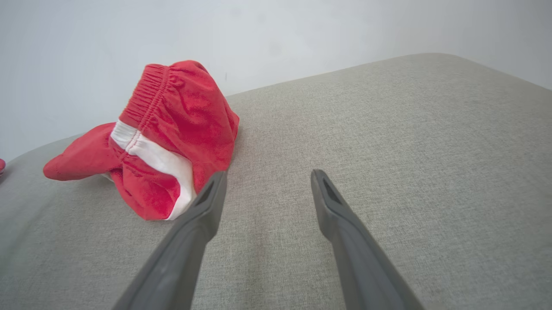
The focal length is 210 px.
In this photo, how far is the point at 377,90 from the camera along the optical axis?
0.982 ft

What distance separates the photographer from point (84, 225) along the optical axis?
21.1cm

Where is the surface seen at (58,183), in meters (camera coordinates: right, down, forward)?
(-0.306, 0.017, 0.277)

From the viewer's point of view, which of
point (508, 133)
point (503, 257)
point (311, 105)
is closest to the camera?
point (503, 257)

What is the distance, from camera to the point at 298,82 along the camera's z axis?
405 millimetres

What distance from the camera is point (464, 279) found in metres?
0.122

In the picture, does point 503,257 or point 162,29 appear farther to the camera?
point 162,29

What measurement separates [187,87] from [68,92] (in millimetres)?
731

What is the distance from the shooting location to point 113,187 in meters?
0.244

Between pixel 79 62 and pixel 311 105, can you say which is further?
pixel 79 62

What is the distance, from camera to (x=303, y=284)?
13.8 centimetres

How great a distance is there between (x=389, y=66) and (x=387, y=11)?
0.864ft

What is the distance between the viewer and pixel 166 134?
6.24 inches

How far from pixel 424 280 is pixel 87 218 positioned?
31.0cm

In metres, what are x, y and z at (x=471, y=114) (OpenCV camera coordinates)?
(0.211, -0.062, 0.222)

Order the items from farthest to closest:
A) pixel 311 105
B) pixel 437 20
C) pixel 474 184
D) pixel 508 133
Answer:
pixel 437 20 > pixel 311 105 > pixel 508 133 > pixel 474 184

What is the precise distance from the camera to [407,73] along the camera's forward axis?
33.1 centimetres

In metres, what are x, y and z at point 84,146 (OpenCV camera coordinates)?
(-0.211, -0.027, 0.221)

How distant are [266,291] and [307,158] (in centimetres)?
12.7

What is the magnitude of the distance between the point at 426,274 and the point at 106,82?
82.3 cm

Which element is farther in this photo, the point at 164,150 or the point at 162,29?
the point at 162,29

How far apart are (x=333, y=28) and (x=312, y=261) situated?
1.938 feet

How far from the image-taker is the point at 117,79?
59.1cm
